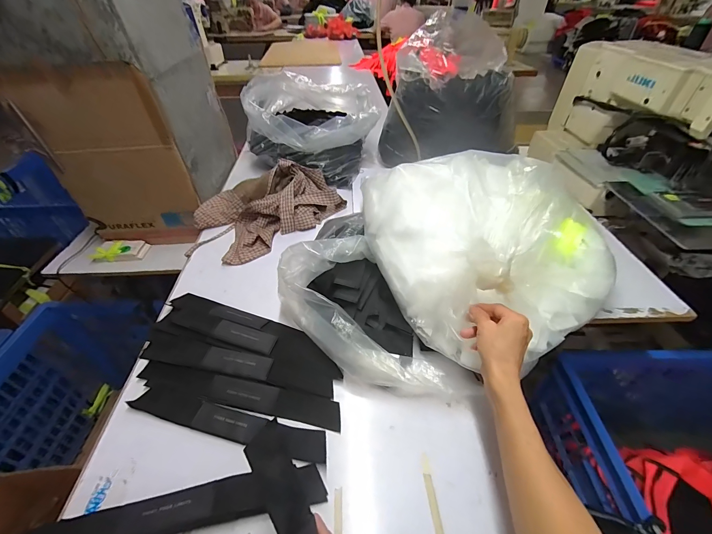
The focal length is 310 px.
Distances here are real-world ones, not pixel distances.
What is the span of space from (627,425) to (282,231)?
4.325 feet

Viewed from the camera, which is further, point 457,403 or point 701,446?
point 701,446

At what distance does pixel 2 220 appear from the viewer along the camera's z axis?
1473 millimetres

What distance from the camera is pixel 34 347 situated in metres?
0.931

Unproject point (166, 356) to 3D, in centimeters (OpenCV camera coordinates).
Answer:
(-30.7, 14.5, 50.5)

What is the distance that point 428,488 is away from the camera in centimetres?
39.6

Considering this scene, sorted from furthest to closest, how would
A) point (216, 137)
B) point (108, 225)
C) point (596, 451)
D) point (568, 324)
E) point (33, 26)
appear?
point (216, 137), point (108, 225), point (596, 451), point (33, 26), point (568, 324)

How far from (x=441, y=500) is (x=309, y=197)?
2.217 feet

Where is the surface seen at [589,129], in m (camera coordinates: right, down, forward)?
(0.701, -0.412, 0.936)

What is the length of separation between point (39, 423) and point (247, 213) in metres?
0.942

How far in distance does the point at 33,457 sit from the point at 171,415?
92.2 centimetres

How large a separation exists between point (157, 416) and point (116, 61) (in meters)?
0.633

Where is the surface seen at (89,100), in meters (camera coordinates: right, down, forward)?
(-0.540, -0.338, 0.631)

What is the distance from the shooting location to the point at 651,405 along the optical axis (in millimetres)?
1048

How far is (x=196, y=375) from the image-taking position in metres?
0.484

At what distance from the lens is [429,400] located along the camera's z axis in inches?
18.72

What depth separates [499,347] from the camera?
36.8 centimetres

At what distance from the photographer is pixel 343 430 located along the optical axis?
17.54 inches

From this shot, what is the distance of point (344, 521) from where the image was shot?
37.4 cm

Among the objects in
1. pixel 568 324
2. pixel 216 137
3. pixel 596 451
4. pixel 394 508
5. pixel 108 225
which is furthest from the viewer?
pixel 216 137

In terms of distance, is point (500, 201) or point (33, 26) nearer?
point (500, 201)

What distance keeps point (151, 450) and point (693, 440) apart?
1.513 meters
